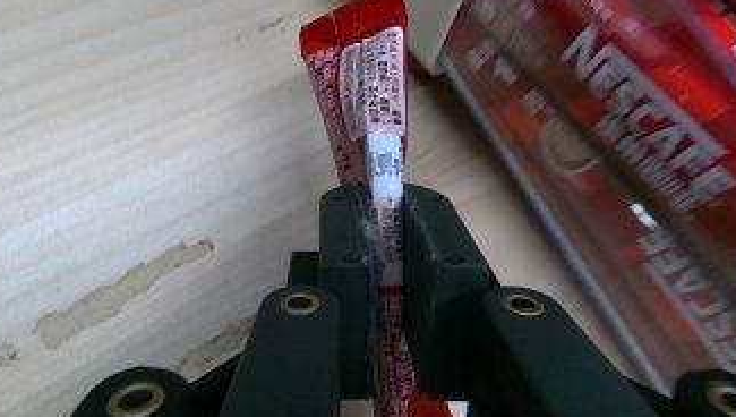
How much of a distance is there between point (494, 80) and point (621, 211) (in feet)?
0.137

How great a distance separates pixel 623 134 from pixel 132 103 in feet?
0.415

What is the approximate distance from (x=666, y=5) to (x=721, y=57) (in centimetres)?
1.5

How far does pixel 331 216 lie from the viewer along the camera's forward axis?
0.091 meters

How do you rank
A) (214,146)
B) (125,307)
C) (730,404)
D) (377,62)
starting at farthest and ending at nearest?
(214,146) → (125,307) → (377,62) → (730,404)

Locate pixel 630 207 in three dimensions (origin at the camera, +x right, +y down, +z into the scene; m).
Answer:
(0.056, 0.000, 0.108)

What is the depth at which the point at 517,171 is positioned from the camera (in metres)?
0.131

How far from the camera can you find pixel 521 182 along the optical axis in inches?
5.16

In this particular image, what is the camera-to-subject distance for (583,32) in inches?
3.85

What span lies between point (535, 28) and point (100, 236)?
115 mm

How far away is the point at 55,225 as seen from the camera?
4.76 inches

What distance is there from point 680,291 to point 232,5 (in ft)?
0.488

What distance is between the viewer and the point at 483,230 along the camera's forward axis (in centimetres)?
14.4

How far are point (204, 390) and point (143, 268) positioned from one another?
67mm

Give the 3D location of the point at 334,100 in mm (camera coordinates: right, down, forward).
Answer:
(-7, -23, 106)

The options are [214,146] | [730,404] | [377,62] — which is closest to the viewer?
[730,404]

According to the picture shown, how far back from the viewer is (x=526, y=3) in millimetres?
105

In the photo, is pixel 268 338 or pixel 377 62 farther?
pixel 377 62

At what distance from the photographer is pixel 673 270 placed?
10.8 cm

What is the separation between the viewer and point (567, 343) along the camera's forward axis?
2.52 inches

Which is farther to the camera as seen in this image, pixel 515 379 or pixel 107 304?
pixel 107 304

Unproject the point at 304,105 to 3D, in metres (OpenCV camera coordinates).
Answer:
(-0.020, -0.032, 0.149)

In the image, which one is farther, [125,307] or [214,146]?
[214,146]
